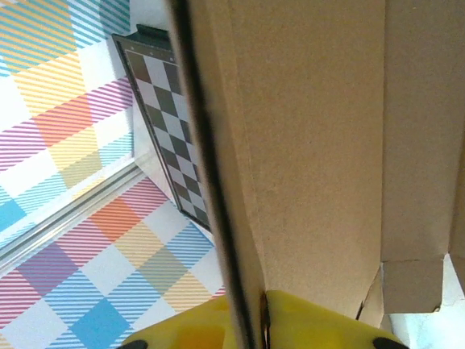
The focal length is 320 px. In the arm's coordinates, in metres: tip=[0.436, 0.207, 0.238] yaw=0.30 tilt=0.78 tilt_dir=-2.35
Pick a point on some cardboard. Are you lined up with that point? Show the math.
Cardboard: at (322, 137)
Going straight down, the gripper lands at: (444, 93)
Offset right in the image ≈ -0.026 m
Offset up in the image ≈ 0.008 m, ignoring height (the point only appears below the landing spot because of the viewpoint)
Image right, in the arm's axes = (cos(yaw), sin(yaw)) = (cos(0.30), sin(0.30)) = (0.955, 0.296)
Image up, in the arm's axes = (-sin(yaw), cos(yaw)) = (-0.296, 0.955)
Move = offset right × image right + offset up × image up = -0.026 × (0.955, 0.296) + 0.008 × (-0.296, 0.955) = (-0.027, 0.000) m
Goal = tip + move = (0.436, 0.207) + (-0.027, 0.000) = (0.409, 0.207) m
Distance to move = √((-0.027)² + 0.000²) = 0.027 m
Lined up (within 0.02 m)? 0.027 ≥ 0.02, so no
